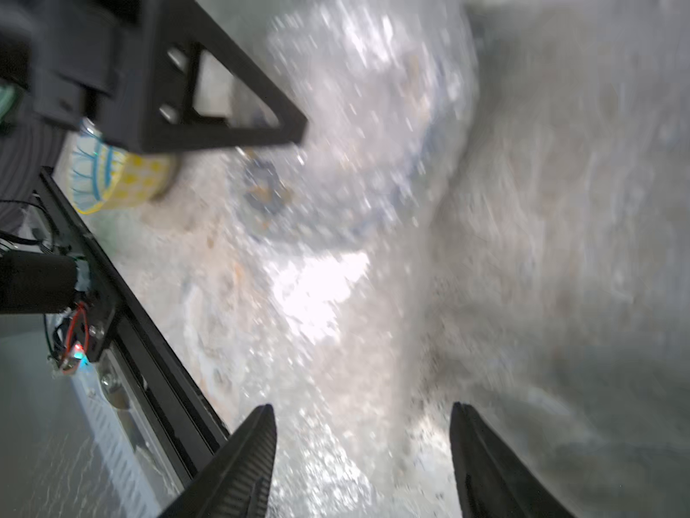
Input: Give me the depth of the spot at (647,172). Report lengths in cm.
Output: roughly 11.8 centimeters
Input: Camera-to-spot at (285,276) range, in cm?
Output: roughly 20.4 centimeters
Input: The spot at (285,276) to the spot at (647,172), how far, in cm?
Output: roughly 19.5 centimeters
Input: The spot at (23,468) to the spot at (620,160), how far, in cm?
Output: roughly 63.4 centimeters
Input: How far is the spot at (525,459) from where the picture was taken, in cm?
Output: roughly 12.5 centimeters
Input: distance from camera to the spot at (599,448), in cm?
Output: roughly 11.4 centimeters
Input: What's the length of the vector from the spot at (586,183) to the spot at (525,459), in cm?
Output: roughly 11.8 centimeters
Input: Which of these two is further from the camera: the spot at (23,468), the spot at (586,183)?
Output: the spot at (23,468)
